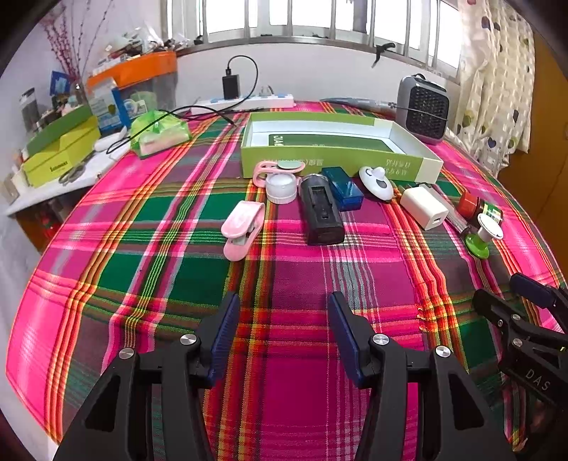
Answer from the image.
real length of the clip at column 241, row 228? Use cm. A rough figure will do.
~4cm

Which lies at the greater depth: the cloth at column 135, row 268 or the bottle at column 470, row 207?
the bottle

So how far away from us is the clip at column 241, row 228 in this picture? Use cm. A rough figure will do.
~13cm

